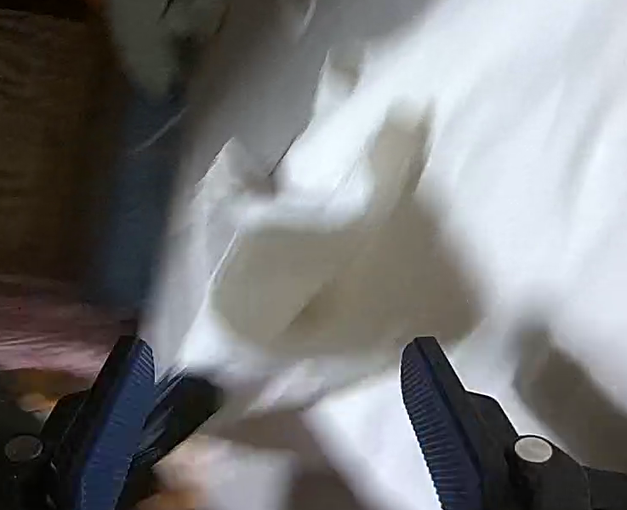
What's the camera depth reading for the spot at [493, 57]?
In this image, the depth of the spot at [493, 57] is roughly 0.160 m.
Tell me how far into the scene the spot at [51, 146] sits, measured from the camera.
From where the picture was taken, the spot at [51, 146] is about 1.140 m away.
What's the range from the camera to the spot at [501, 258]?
The spot at [501, 258] appears at a camera distance of 0.152 m.
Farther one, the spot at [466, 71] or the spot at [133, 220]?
Given the spot at [466, 71] and the spot at [133, 220], the farther one from the lens is the spot at [133, 220].
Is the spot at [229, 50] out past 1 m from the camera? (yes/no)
no
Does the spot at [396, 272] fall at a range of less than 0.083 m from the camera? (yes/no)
no
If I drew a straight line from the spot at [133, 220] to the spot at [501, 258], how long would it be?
Taking depth into account, the spot at [133, 220] and the spot at [501, 258] are 0.798 m apart.
